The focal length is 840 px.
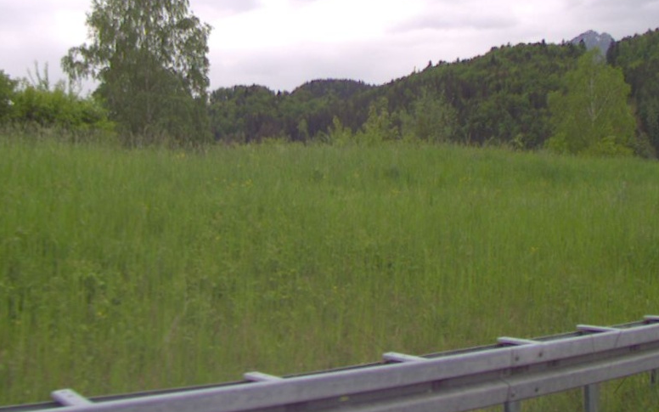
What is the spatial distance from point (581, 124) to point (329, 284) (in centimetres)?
5200

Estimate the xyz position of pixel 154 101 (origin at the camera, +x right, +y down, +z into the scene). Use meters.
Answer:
(-7.84, -4.49, 36.97)

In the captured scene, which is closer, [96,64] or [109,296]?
[109,296]

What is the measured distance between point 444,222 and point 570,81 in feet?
161

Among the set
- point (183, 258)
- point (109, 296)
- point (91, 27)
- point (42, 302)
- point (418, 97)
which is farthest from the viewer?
point (91, 27)

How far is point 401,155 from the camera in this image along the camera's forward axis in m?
22.4

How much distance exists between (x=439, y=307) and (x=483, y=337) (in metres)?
0.50

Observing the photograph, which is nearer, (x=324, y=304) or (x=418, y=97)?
(x=324, y=304)

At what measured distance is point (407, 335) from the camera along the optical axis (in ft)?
24.0

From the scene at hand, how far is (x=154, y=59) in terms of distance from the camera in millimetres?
37344

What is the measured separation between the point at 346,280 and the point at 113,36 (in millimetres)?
31954

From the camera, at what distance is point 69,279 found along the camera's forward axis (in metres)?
6.55

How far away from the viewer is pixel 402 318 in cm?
763

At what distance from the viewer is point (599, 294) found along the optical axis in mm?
9315

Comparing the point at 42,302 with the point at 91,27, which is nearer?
the point at 42,302

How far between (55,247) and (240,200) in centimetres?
322

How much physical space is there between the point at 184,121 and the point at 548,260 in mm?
28510

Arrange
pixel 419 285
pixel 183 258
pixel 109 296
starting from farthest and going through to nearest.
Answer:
1. pixel 419 285
2. pixel 183 258
3. pixel 109 296

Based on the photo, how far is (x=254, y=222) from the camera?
8.77 meters

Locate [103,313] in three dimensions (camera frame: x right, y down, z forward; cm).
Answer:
(-168, 77, 611)

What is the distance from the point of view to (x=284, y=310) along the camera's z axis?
727cm

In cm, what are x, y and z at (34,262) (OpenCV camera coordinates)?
(-229, 43, 633)

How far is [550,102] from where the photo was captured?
57.7 meters
